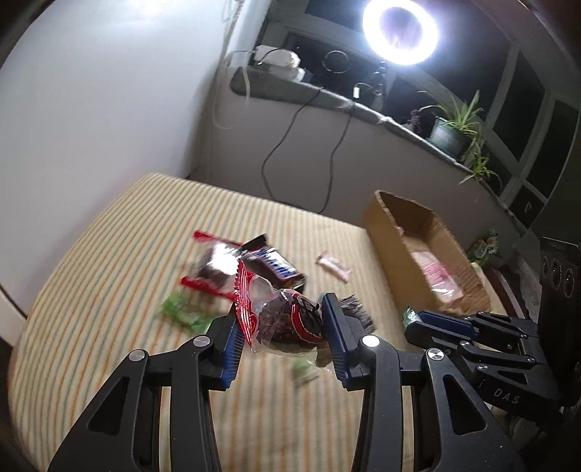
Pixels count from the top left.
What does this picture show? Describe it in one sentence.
A black gripper holds a clear, red-edged packet over a wood-grain table scattered with small packaged items, with a bright ring-shaped light above.

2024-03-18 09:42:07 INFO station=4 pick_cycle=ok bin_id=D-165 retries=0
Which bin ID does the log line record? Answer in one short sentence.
The bin ID is D-165.

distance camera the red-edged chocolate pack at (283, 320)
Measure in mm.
104

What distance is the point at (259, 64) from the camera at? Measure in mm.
470

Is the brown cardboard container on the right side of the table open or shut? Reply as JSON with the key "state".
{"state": "open"}

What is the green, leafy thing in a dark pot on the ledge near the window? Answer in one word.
Plant

